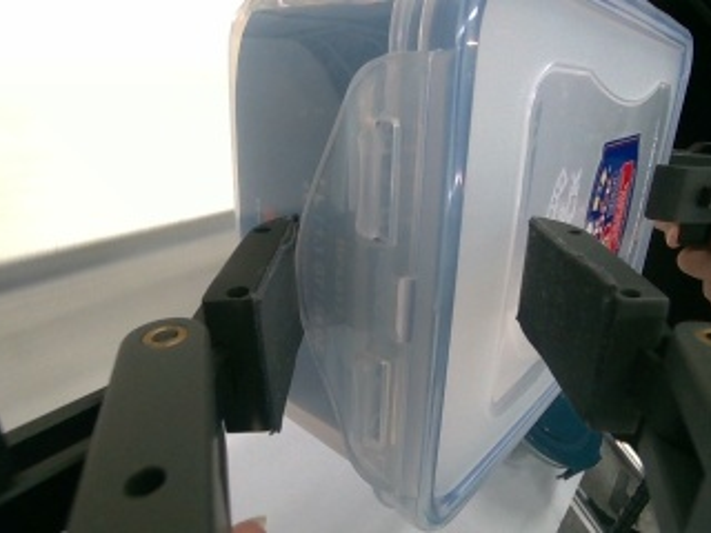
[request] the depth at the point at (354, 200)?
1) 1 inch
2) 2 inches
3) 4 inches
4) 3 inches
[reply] 3) 4 inches
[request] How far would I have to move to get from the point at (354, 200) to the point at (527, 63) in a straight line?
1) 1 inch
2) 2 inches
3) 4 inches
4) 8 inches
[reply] 2) 2 inches
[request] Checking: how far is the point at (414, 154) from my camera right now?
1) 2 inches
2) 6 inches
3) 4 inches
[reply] 3) 4 inches
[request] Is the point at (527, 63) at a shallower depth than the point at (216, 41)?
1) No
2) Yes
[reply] 2) Yes
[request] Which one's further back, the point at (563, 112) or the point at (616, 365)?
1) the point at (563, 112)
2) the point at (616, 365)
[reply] 1) the point at (563, 112)
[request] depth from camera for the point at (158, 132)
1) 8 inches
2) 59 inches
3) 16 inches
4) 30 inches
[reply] 3) 16 inches
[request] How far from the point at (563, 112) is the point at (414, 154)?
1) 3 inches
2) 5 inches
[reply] 1) 3 inches
